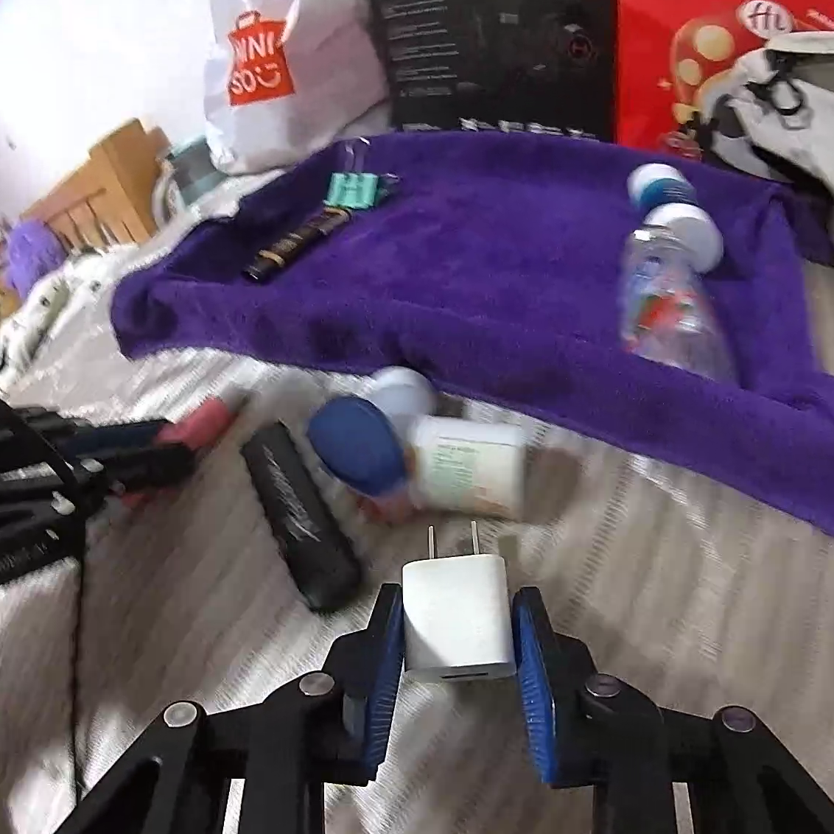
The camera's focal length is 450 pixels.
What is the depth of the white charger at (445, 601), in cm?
10.4
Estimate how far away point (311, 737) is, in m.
0.061
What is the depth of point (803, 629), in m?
0.108
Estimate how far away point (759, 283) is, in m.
0.169
